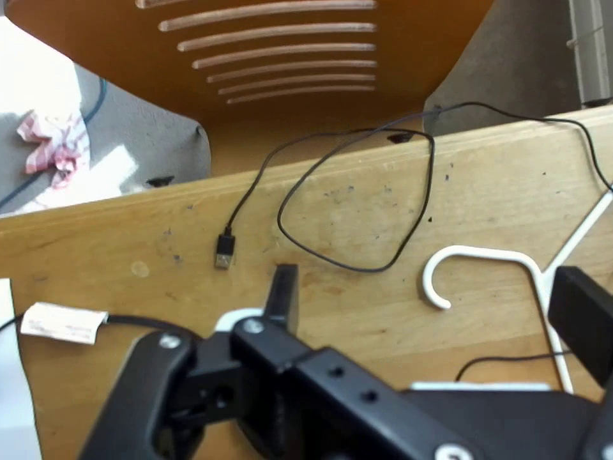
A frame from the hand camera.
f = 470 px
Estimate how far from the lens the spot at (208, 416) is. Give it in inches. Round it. About 5in.
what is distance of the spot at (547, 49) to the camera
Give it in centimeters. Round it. The depth is 110cm.
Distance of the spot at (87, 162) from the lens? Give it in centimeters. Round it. Its depth is about 120cm.
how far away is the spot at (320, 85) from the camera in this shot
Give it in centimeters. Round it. 63cm from the camera.
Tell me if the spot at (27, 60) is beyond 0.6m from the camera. Yes
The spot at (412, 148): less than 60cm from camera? Yes
